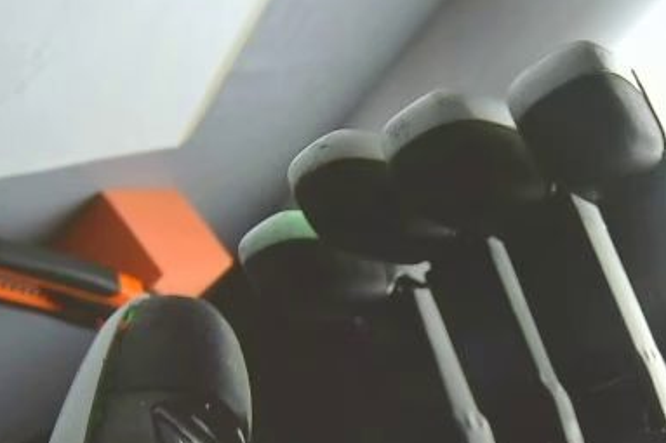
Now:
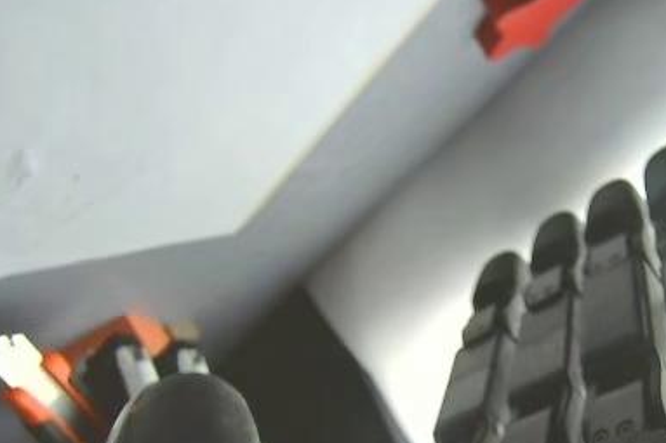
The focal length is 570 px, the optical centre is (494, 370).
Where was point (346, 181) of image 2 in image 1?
[300, 87]
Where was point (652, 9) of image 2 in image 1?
out of view
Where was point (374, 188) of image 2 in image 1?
[336, 97]
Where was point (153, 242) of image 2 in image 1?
[85, 158]
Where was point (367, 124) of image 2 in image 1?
[309, 12]
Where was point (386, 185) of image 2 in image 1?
[349, 93]
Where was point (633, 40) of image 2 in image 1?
out of view
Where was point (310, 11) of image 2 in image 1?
out of view
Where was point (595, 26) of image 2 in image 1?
out of view
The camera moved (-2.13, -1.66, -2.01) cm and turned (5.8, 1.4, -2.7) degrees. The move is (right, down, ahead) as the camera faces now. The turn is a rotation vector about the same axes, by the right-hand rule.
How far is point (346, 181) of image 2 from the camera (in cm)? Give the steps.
Same point in image 1: (300, 87)
Lens distortion: small
Corrected for the turn = (300, 87) rotated by (-5.8, -1.4, 2.7) degrees = (305, 145)
Shift in x = 305 - 346 = -41 px
Pixels from centre = 305 - 494 = -189 px
Depth = (focal length × move right - pixels from centre × move ahead) / shift = (570 × (-2.13) - (-189) × (-2.01)) / (-41) = (-1214.1 - 379.89) / (-41) = -1593.99 / (-41) = 38.9 cm
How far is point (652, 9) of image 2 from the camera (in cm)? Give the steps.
Same point in image 1: out of view, so can't triangulate
Depth by eye ≈ 34.3 cm
